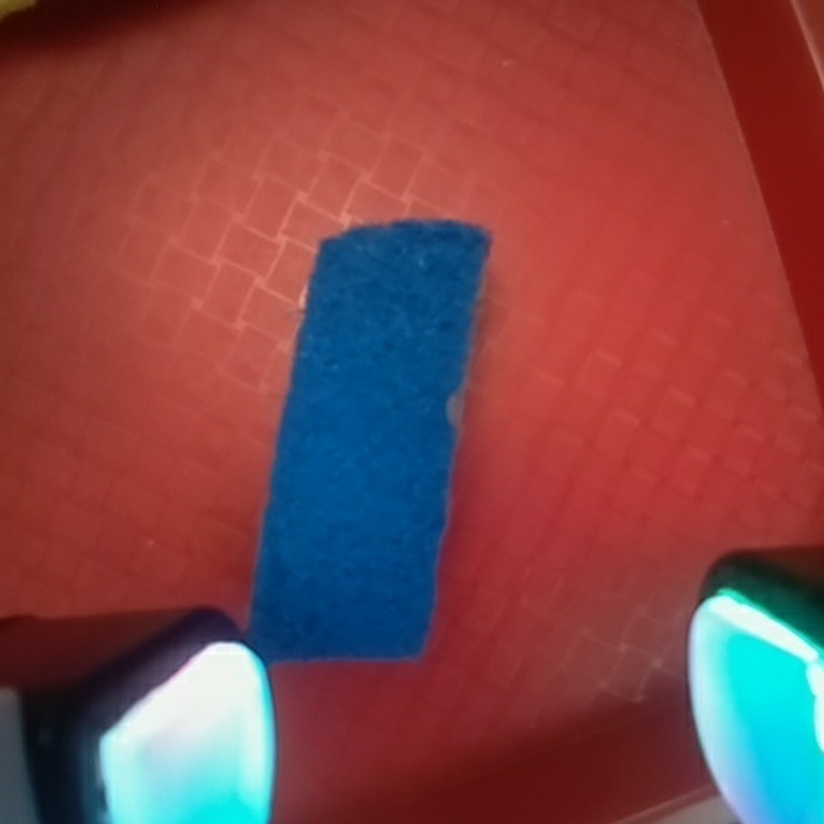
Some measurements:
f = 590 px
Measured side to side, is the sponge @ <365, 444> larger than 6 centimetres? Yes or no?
no
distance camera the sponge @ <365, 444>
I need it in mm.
89 millimetres
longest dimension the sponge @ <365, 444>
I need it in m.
0.067 metres
